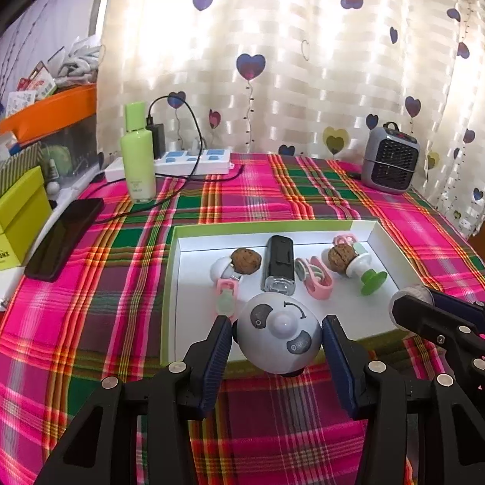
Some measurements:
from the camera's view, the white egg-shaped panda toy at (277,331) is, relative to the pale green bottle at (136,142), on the right.
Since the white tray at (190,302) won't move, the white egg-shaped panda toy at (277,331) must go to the left in the image to meet it.
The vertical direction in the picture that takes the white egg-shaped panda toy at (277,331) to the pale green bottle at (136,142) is up.
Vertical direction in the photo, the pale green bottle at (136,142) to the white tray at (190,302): down.
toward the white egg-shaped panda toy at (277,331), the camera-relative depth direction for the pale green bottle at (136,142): closer
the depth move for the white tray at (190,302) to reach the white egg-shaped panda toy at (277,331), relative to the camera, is closer
